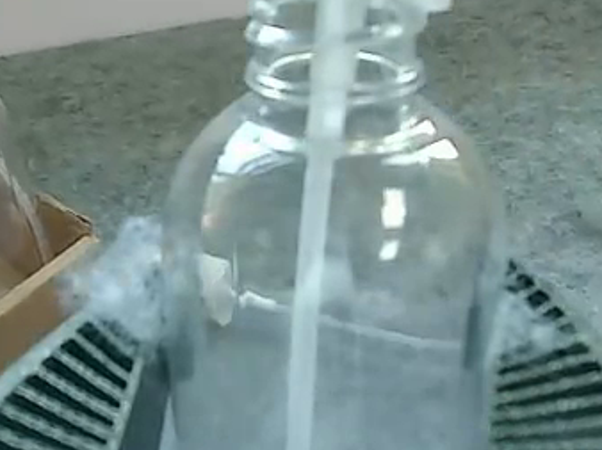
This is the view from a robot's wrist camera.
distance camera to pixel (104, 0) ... 42 centimetres.
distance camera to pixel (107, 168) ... 34 centimetres.
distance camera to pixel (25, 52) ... 42 centimetres.
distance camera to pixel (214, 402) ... 10 centimetres.
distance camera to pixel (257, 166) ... 9 centimetres.
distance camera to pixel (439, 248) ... 9 centimetres.
